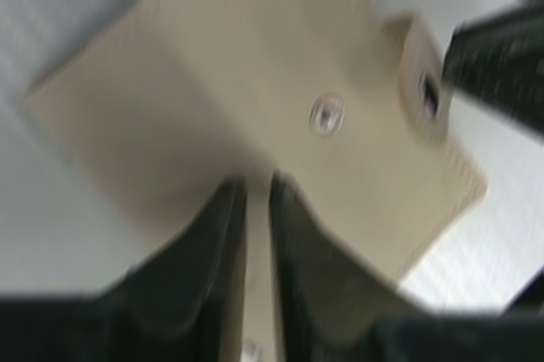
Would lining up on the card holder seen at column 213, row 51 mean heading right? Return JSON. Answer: {"estimate": false}
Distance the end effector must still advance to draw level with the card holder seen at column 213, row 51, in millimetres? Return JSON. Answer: {"estimate_mm": 20}
